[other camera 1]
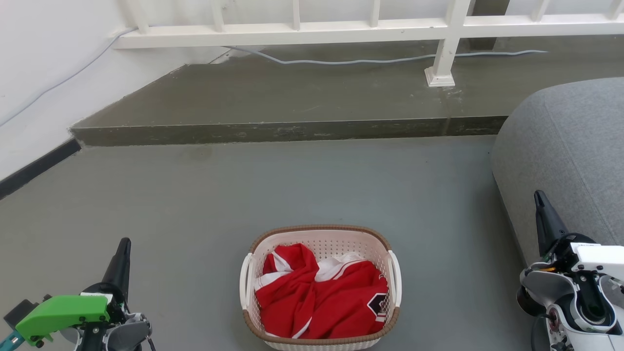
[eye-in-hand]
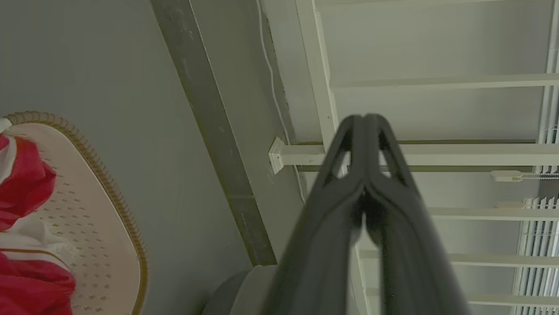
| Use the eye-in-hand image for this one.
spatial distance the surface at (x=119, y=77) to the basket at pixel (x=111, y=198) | 0.25 m. |
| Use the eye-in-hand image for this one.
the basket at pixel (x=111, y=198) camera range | 0.47 m. |
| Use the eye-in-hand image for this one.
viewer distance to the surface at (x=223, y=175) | 0.92 m. |
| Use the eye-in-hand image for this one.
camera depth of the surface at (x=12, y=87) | 0.49 m. |
